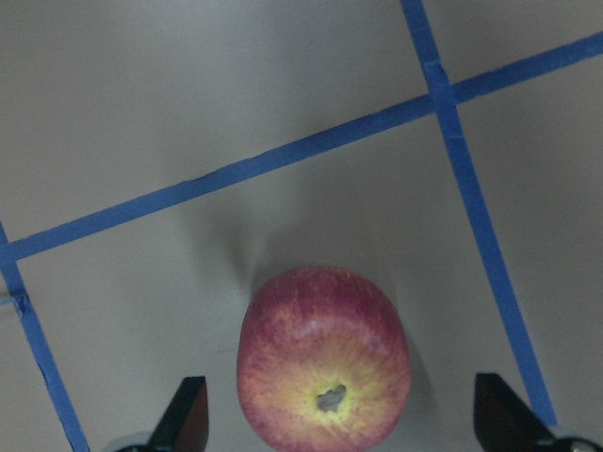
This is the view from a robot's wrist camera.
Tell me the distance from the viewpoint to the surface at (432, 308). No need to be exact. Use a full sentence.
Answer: The z-distance from the camera to the surface at (432, 308) is 9 in.
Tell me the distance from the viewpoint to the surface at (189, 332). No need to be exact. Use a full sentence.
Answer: The z-distance from the camera to the surface at (189, 332) is 9 in.
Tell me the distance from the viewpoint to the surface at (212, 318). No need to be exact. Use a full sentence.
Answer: The z-distance from the camera to the surface at (212, 318) is 9 in.
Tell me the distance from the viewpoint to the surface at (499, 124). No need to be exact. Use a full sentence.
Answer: The z-distance from the camera to the surface at (499, 124) is 8 in.
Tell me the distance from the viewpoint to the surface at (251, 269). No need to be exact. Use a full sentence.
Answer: The z-distance from the camera to the surface at (251, 269) is 9 in.
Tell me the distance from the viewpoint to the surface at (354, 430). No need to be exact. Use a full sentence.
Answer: The z-distance from the camera to the surface at (354, 430) is 7 in.
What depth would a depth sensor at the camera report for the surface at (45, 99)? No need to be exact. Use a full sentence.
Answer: The camera sees the surface at (45, 99) at a depth of 9 in.
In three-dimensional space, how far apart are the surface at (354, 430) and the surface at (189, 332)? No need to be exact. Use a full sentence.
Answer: The 3D distance between the surface at (354, 430) and the surface at (189, 332) comes to 4 in.
